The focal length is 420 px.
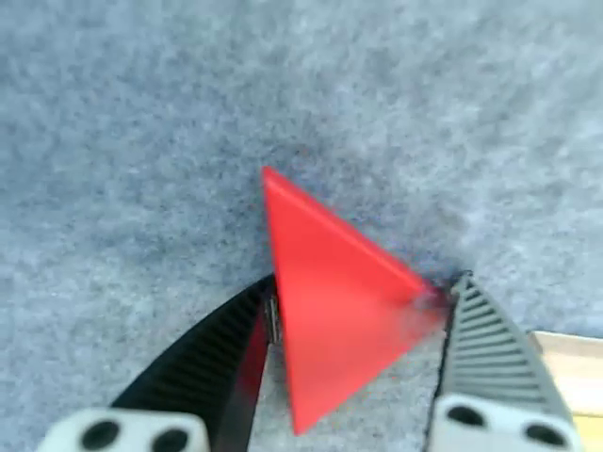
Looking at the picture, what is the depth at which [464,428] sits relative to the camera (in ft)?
0.233

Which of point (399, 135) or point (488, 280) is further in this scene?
point (488, 280)

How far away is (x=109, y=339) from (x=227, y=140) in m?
0.073

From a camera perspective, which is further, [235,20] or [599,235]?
[599,235]

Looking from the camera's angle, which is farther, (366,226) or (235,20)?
(366,226)

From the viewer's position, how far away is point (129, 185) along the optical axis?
0.097m

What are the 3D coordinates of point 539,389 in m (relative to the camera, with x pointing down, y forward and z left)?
(0.030, 0.080, -0.045)

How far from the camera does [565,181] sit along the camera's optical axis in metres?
0.098

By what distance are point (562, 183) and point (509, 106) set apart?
0.083 ft

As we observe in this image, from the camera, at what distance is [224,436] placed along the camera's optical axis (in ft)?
0.266

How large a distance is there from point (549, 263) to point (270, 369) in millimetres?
85

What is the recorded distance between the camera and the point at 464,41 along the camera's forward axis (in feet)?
0.265

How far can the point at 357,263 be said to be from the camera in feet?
0.348

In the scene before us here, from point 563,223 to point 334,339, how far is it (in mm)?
66

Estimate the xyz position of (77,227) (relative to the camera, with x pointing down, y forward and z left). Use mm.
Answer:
(0, 103, 54)

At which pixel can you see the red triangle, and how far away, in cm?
(331,320), 11.7 cm

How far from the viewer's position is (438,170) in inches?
3.79

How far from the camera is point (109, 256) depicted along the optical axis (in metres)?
0.108
